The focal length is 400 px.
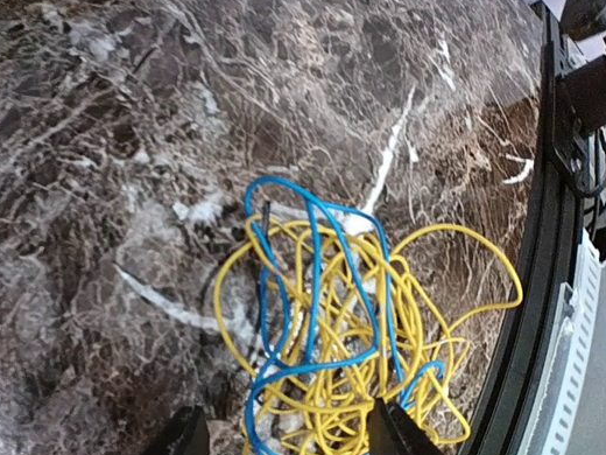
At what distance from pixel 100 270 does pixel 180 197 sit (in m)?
0.039

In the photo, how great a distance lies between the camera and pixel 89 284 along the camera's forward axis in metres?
0.117

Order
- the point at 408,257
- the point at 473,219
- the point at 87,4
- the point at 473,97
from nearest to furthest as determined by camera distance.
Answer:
the point at 87,4, the point at 408,257, the point at 473,219, the point at 473,97

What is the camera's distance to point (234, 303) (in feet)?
0.459

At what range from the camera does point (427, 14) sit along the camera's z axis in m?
0.249

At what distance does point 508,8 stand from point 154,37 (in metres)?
0.372

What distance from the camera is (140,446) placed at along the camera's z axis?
4.42 inches

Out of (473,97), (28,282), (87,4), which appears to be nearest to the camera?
(28,282)

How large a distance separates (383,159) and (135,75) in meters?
0.120

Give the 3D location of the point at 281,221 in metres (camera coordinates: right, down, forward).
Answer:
(-0.008, -0.003, 0.156)

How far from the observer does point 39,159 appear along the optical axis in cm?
11.7

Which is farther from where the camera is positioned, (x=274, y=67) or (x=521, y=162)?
(x=521, y=162)

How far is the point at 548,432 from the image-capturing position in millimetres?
211

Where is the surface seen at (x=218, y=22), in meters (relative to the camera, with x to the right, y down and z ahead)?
(-0.038, -0.094, 0.164)

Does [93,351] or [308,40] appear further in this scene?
[308,40]

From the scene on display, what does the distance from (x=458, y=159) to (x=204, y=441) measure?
0.200m

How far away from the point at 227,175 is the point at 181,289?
0.154 feet

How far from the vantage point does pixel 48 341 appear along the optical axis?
0.106 metres

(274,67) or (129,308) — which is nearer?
(129,308)

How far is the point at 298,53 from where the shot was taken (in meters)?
0.182

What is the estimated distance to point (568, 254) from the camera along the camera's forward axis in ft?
0.876

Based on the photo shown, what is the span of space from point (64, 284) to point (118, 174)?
0.043 metres

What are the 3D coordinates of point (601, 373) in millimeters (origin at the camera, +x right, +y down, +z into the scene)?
(258, 127, 263)
